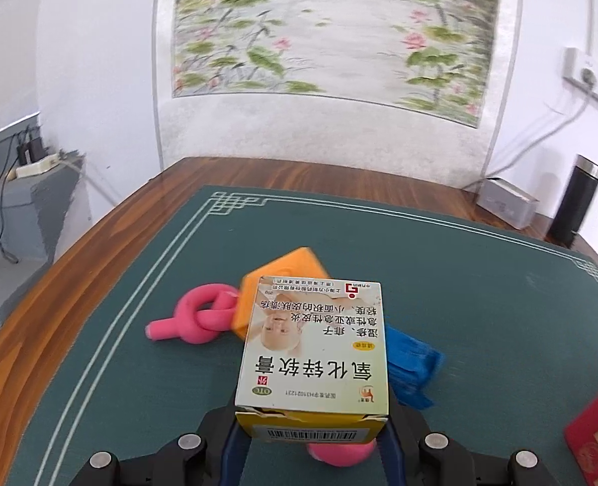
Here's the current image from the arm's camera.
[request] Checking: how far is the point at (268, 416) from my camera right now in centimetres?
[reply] 7 cm
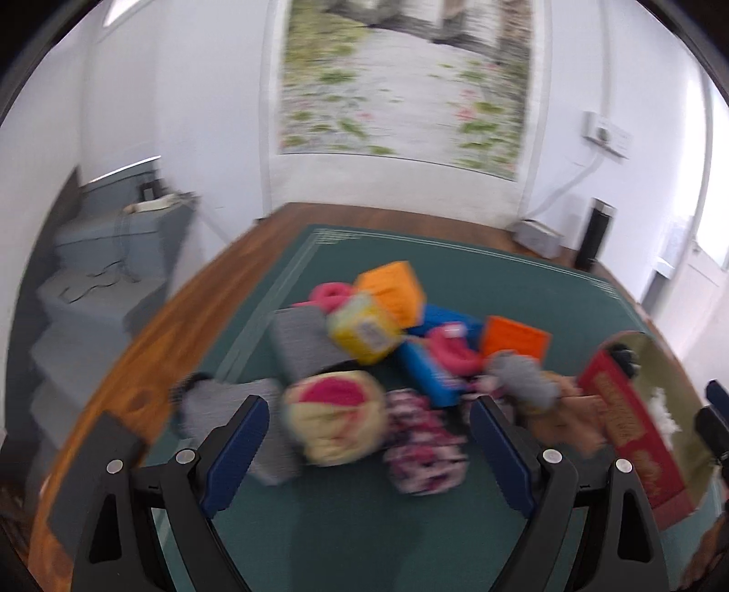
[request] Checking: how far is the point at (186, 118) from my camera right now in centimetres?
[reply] 58 cm
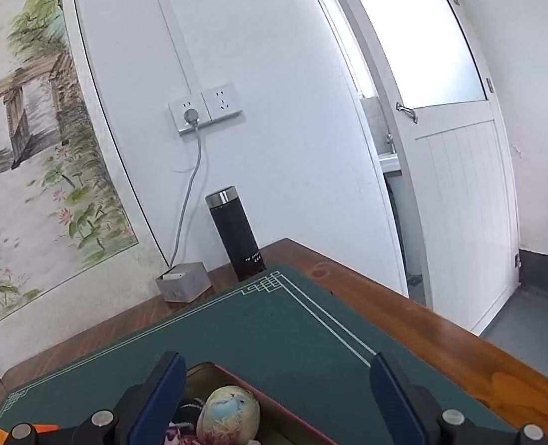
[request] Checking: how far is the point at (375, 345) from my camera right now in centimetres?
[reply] 31 cm
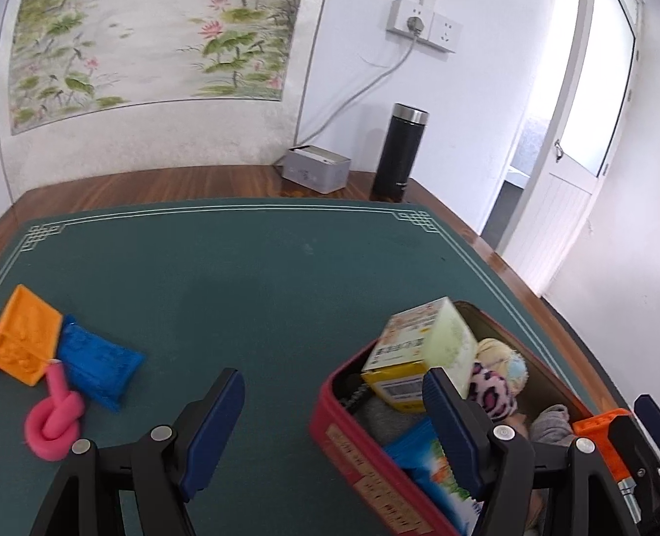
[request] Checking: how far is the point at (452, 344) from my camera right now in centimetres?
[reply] 15 cm
